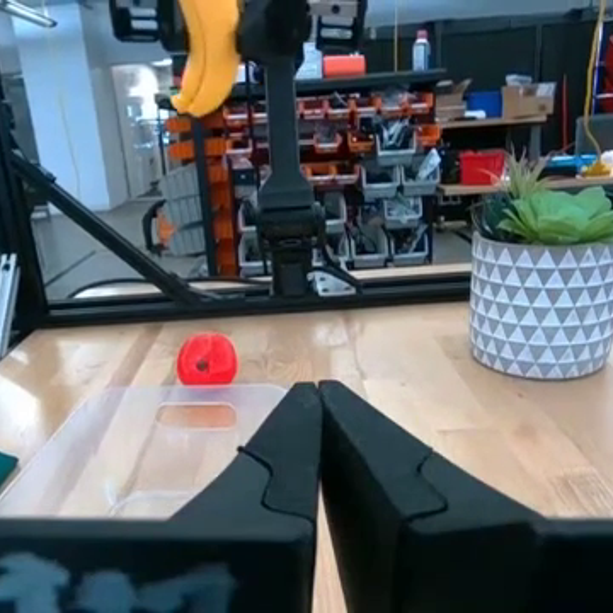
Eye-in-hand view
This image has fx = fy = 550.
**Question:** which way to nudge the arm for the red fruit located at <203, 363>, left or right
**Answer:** Left.

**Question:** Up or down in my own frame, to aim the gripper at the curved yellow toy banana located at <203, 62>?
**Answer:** Up.

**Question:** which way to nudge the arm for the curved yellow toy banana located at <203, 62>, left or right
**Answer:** Left.

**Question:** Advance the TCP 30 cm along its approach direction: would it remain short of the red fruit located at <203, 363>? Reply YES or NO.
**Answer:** YES.

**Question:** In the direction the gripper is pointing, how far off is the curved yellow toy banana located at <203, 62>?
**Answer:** 27.0 cm.

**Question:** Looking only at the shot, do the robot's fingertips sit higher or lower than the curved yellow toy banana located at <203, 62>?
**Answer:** Lower.

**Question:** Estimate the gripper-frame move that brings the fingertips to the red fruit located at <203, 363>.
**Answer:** 6.6 cm left, 17.5 cm down, 37.4 cm forward.

